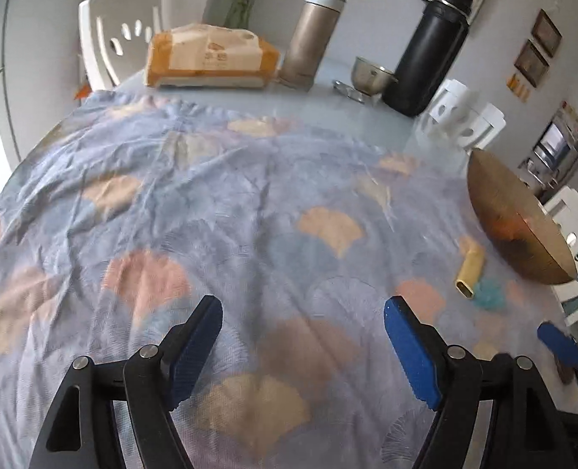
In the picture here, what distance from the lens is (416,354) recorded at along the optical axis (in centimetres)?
7.7

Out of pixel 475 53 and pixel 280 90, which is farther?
pixel 475 53

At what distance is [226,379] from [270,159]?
0.189 m

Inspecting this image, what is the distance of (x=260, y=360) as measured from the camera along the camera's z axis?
0.403ft

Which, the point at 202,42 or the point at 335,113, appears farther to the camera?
the point at 335,113

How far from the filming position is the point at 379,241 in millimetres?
209

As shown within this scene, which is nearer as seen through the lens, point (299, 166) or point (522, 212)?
point (299, 166)

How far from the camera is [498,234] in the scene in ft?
0.779

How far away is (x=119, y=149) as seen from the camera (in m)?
0.186

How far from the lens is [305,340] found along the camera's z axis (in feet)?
0.451

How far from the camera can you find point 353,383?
0.126 meters

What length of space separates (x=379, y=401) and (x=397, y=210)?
186 millimetres

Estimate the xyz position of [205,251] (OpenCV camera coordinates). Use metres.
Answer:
(-0.051, 0.011, 0.154)

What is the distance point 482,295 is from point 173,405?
246mm

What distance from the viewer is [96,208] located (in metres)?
0.145

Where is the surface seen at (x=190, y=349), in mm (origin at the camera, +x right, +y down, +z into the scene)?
(-34, 40, 79)

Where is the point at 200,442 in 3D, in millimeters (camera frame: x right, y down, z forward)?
(-42, 95, 85)

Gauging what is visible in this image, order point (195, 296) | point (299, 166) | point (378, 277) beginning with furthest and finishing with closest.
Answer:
point (299, 166) > point (378, 277) > point (195, 296)

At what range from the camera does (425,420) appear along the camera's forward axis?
116 mm

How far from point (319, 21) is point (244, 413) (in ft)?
1.632

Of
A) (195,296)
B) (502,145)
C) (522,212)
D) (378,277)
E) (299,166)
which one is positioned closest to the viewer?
(195,296)

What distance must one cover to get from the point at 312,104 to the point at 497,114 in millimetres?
650

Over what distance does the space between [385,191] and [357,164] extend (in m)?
0.046
